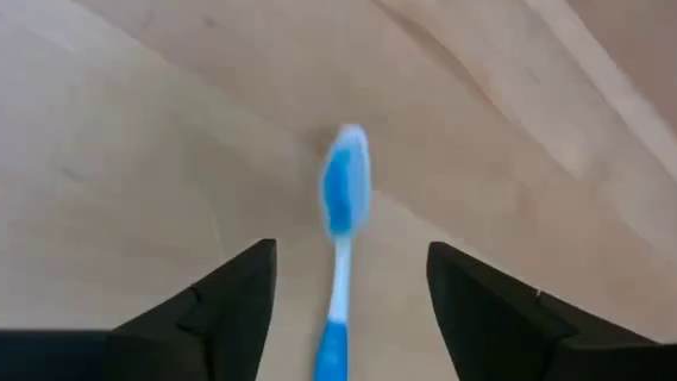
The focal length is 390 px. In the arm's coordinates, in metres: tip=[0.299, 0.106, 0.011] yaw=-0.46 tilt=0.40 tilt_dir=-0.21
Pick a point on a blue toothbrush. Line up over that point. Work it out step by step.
Blue toothbrush: at (340, 255)
Where the gripper would land: (324, 234)
Gap right in the image ~ 0.006 m
Gap up in the image ~ -0.008 m
Image right, in the arm's axes = (cos(yaw), sin(yaw)) = (cos(-0.46), sin(-0.46)) = (0.896, -0.444)
Image up, in the arm's axes = (-sin(yaw), cos(yaw)) = (0.444, 0.896)
Move = gap right * image right + gap up * image up = 0.006 * (0.896, -0.444) + (-0.008) * (0.444, 0.896) = (0.002, -0.010) m
New position = tip + move = (0.299, 0.106) + (0.002, -0.010) = (0.301, 0.096) m
Length of the move = sqrt(0.002**2 + (-0.010)**2) = 0.010 m
Lined up before the move (within 0.02 m)? 0.010 < 0.02, so yes
